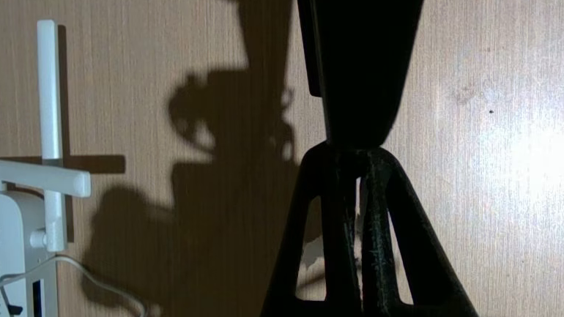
From the lens, point (207,159) is about 34.6 centimeters away.
The z-distance from the camera to point (232,126) is 33.9 centimeters.
Point (20,310) lies at roughly 34.3 centimeters from the camera.
The estimated depth of point (221,272) from the camera is 34.7 centimeters.
Point (517,282) sits 31.3 centimeters from the camera.
The distance from the camera to point (40,118) is 38.9 centimeters.
